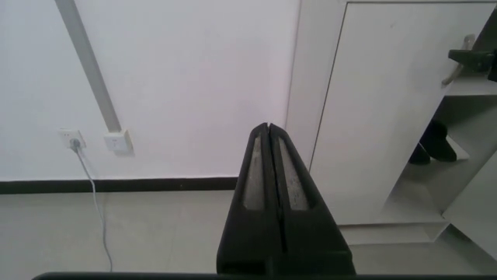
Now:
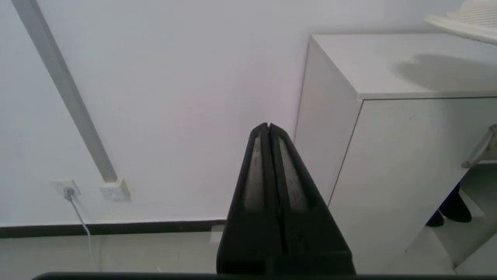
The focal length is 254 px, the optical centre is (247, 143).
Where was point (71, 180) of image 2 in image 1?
[78, 131]
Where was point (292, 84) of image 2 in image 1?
[287, 30]
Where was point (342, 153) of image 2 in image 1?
[330, 63]
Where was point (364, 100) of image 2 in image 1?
[348, 3]
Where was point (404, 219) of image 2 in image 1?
[392, 149]
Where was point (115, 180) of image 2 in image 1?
[119, 130]
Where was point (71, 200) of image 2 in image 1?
[77, 152]
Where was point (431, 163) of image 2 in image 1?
[413, 79]
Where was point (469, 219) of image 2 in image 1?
[454, 159]
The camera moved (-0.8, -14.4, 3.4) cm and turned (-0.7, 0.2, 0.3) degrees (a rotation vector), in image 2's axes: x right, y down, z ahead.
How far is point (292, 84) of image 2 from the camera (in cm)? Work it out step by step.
Match in image 1: (287, 30)
Lens distortion: small
With the camera's turn undone = (287, 30) rotated by (0.7, -0.2, -0.3) degrees = (286, 26)
Parallax in y = 26 - 84 = -58 px
Pixels from centre = 26 - 143 = -117 px
Depth = (focal length * move down - pixels from centre * move ahead) / parallax = (254 * (-14.4) - (-117) * 3.4) / (-58) = (-3657.6 - (-397.8)) / (-58) = -3259.8 / (-58) = 56.2 cm
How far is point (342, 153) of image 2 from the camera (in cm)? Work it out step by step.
Match in image 1: (330, 63)
Lens distortion: small
With the camera's turn undone = (330, 63) rotated by (0.7, -0.2, -0.3) degrees = (329, 59)
Parallax in y = 59 - 153 = -94 px
Pixels from centre = 59 - 143 = -84 px
Depth = (focal length * move down - pixels from centre * move ahead) / parallax = (254 * (-14.4) - (-84) * 3.4) / (-94) = (-3657.6 - (-285.6)) / (-94) = -3372 / (-94) = 35.9 cm
